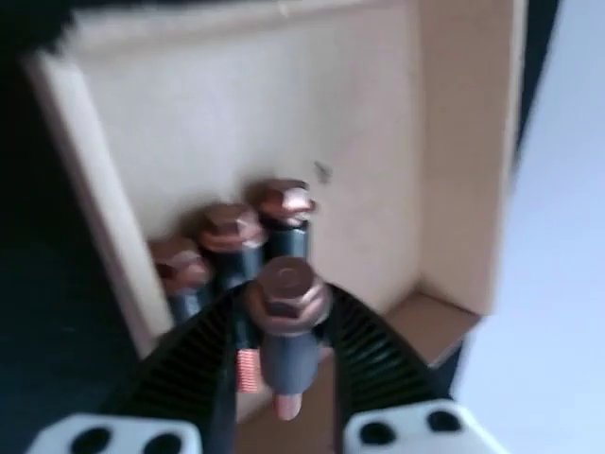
Give the depth of the surface at (551, 91) relative to the camera.
(1) 13.5 centimeters (2) 54.8 centimeters (3) 27.2 centimeters
3

Give the depth of the surface at (204, 179) relative to the camera.
(1) 9.6 centimeters (2) 31.3 centimeters (3) 21.1 centimeters (4) 14.2 centimeters
4

Give the depth of the surface at (194, 392) relative to the camera.
(1) 5.1 centimeters (2) 8.5 centimeters
2

Give the depth of the surface at (87, 308) relative to the camera.
(1) 25.6 centimeters (2) 13.1 centimeters (3) 6.7 centimeters (4) 3.4 centimeters
2

Give the depth of the surface at (62, 283) relative to the camera.
(1) 5.0 centimeters (2) 7.9 centimeters (3) 12.4 centimeters (4) 3.2 centimeters
3

Give the depth of the surface at (552, 148) relative to the camera.
(1) 19.1 centimeters (2) 28.5 centimeters (3) 12.8 centimeters
2

Measure the surface at (87, 308) to the surface at (194, 392), straight line.
(1) 6.5 centimeters (2) 4.5 centimeters
1

